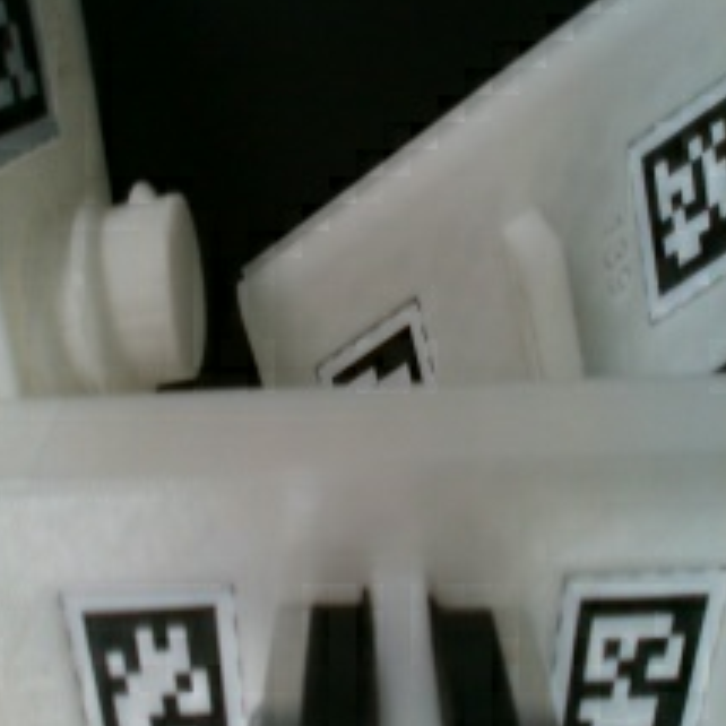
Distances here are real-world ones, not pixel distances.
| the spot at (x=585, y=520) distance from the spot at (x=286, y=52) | 0.09 meters |
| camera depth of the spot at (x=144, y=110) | 0.12 meters |
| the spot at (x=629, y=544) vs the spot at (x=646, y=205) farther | The spot at (x=646, y=205) |
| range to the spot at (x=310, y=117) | 0.13 meters |
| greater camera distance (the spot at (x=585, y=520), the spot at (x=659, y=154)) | The spot at (x=659, y=154) |
